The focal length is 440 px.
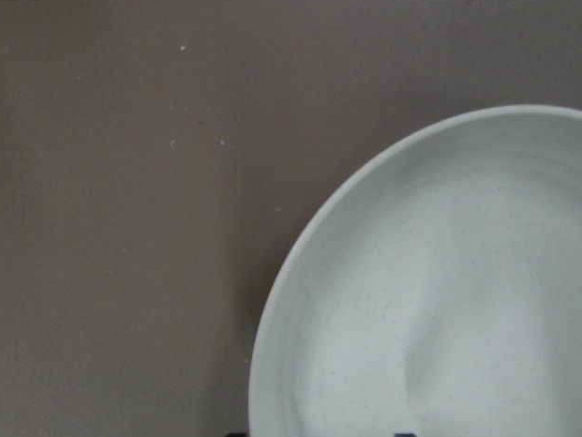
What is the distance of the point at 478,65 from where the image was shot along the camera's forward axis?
17.6 cm

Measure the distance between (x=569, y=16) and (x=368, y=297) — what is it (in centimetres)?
14.4

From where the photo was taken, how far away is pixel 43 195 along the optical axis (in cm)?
15.3

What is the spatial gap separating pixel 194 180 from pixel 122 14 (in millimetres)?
63

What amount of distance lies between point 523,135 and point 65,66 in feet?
0.540

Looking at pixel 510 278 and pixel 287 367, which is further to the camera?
pixel 510 278

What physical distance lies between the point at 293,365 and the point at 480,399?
0.259ft

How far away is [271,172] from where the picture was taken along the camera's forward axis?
0.542 feet

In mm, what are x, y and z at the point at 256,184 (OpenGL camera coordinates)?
(-13, 13, -164)

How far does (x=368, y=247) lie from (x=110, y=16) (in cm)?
12.3

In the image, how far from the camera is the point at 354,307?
163 mm

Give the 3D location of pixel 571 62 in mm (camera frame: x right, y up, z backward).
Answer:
(118, 66, -183)

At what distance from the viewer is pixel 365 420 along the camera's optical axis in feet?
0.538

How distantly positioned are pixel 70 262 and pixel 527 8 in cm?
20.4

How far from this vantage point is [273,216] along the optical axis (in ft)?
0.545

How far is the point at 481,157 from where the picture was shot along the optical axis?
16.3 centimetres

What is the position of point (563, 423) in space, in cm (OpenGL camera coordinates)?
(11.0, -8.3, -17.5)

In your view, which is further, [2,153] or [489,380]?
[489,380]

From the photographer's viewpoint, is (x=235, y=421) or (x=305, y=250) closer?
(x=305, y=250)

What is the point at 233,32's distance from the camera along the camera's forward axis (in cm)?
16.0

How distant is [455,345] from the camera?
0.170 m
